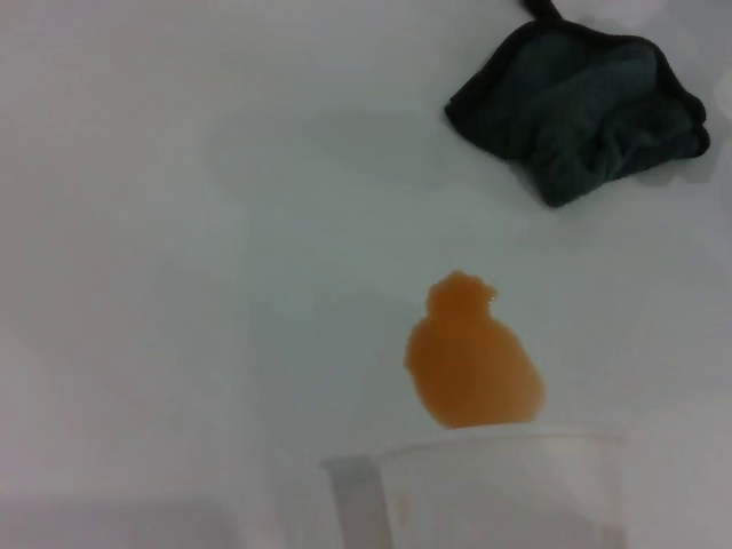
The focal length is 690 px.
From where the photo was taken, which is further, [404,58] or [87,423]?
[404,58]

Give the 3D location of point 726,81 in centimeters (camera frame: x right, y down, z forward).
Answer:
(19.7, -10.5, 37.5)

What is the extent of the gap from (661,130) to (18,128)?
10.76 inches

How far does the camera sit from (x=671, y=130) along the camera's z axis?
0.323 m

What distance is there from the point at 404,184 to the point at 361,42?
0.082m

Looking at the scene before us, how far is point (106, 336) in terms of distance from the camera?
23.4 cm

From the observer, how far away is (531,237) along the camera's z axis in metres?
0.295

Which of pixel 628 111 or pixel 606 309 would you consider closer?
pixel 606 309

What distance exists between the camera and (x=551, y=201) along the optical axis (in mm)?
302

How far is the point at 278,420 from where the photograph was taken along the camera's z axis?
9.16 inches

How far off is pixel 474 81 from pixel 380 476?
0.606 ft

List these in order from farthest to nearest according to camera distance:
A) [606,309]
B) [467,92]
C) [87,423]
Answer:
[467,92] → [606,309] → [87,423]

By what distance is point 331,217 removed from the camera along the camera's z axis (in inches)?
10.91

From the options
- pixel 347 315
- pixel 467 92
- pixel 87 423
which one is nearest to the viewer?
pixel 87 423

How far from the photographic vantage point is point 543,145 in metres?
0.300

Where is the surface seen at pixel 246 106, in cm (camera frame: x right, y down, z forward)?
(-4.7, -7.2, 29.5)

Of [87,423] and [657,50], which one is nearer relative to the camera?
[87,423]

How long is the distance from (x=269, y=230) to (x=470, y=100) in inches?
4.54

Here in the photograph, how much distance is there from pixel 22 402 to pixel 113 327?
3.6cm

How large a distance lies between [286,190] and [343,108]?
53 millimetres

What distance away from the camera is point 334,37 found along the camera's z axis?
1.073 feet

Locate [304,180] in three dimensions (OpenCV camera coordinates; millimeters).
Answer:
(-22, -40, 284)

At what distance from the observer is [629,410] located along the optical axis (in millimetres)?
264
